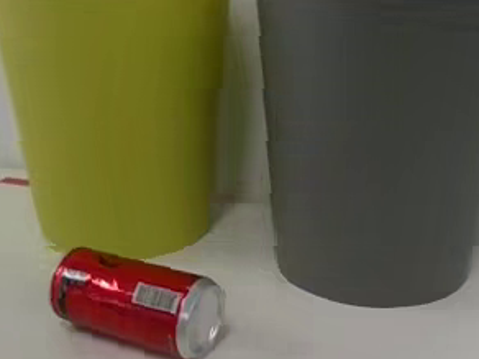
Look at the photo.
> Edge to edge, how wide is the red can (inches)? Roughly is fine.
2 in
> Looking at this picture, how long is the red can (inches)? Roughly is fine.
5 in
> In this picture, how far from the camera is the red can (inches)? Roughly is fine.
15 in
